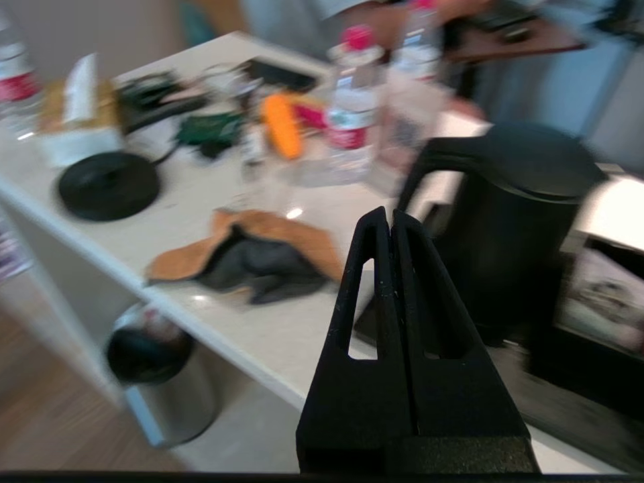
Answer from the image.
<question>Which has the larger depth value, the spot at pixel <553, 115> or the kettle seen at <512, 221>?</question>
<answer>The spot at pixel <553, 115></answer>
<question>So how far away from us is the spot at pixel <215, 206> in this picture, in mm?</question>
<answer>605 mm</answer>
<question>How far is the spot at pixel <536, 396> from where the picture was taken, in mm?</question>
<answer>401 mm</answer>
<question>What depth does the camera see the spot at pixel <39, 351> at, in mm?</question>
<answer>1515 mm</answer>
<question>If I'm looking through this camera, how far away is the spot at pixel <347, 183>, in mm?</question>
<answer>640 mm</answer>
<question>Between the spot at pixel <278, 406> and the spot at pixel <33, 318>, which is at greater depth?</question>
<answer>The spot at pixel <33, 318></answer>
